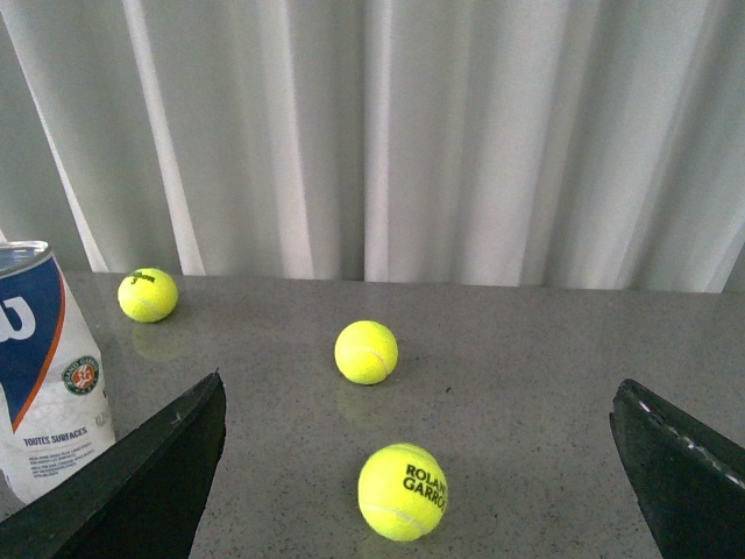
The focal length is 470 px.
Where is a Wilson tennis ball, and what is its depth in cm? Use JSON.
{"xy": [148, 291], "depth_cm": 57.6}
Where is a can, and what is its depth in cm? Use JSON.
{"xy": [55, 416], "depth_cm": 32.1}
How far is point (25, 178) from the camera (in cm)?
66.2
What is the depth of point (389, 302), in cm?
66.7
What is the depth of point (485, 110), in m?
0.59
